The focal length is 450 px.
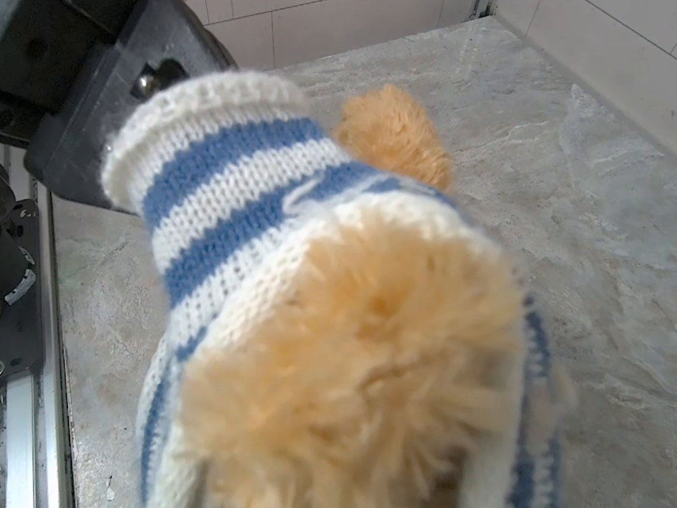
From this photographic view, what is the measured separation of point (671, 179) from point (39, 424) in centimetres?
70.2

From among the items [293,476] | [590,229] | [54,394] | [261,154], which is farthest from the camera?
[590,229]

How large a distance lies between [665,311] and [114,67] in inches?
20.35

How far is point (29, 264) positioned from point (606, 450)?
0.533m

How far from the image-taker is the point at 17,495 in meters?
0.320

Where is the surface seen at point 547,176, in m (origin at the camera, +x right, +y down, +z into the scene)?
(0.241, -0.085, 0.560)

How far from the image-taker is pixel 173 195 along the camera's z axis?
8.7cm

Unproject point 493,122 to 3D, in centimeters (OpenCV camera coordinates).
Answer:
(19.8, -16.1, 61.2)

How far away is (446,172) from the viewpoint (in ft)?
0.378

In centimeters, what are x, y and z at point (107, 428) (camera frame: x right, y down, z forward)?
(-19.3, 13.5, 35.6)

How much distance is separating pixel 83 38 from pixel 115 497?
328 mm

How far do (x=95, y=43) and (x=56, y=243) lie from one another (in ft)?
1.342

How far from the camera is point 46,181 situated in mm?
124

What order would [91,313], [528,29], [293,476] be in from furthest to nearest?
[528,29] → [91,313] → [293,476]

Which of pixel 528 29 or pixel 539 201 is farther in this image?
pixel 528 29

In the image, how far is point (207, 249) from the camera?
8.1 cm

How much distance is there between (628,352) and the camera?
1.436ft

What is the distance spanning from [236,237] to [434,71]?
25.88 inches

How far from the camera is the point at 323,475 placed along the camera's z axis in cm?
5.7

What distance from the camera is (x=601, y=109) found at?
2.093 ft

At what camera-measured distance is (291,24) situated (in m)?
0.693

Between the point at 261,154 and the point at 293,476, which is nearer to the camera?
the point at 293,476

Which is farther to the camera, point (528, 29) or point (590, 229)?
point (528, 29)
